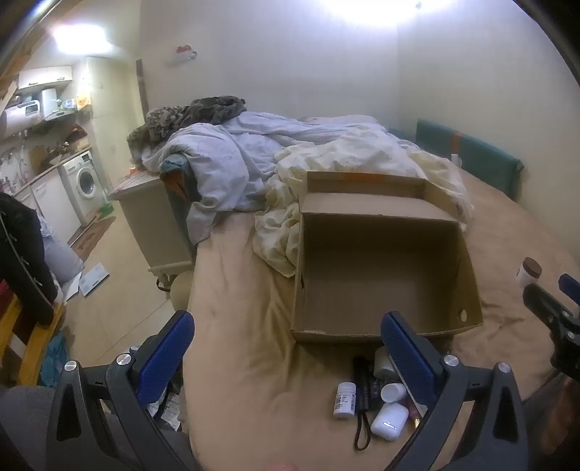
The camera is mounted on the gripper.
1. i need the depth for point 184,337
Maybe 9.1cm.
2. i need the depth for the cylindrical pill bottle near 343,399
Maybe 23.1cm.
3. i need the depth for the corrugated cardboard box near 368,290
Maybe 37.5cm.
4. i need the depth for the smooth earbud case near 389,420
Maybe 19.1cm.
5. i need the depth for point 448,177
Maybe 52.1cm.
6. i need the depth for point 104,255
Maybe 133.7cm.
